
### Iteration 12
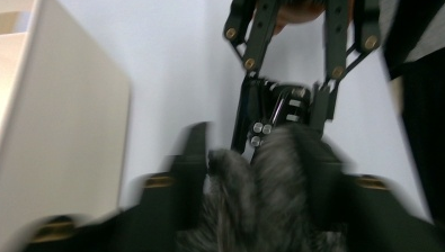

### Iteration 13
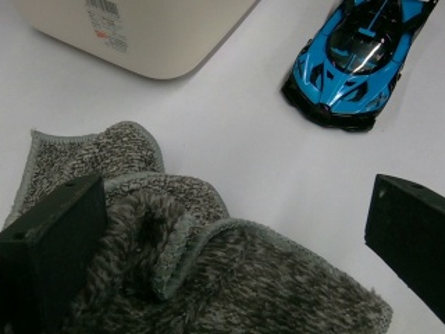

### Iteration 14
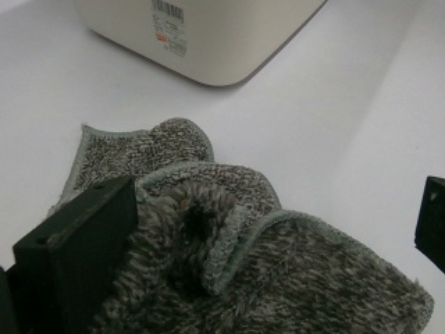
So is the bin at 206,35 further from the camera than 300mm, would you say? no
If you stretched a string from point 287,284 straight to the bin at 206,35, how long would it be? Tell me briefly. distance from point 287,284 to the bin at 206,35 is roughly 150mm
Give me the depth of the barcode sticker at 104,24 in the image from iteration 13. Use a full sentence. The estimated depth of the barcode sticker at 104,24 in the image from iteration 13 from the camera is 179mm.
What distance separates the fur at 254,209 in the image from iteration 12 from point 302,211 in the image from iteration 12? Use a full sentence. The estimated distance from point 302,211 in the image from iteration 12 to the fur at 254,209 in the image from iteration 12 is 17mm.
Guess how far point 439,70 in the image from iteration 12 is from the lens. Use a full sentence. Along the camera's viewing axis, point 439,70 in the image from iteration 12 is 348mm out.
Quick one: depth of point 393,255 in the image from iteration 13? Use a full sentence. Point 393,255 in the image from iteration 13 sits 88mm from the camera.
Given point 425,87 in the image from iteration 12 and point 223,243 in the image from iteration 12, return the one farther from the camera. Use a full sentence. Checking point 425,87 in the image from iteration 12 against point 223,243 in the image from iteration 12, the farther from the camera turns out to be point 425,87 in the image from iteration 12.
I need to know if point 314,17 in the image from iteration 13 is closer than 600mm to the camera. yes
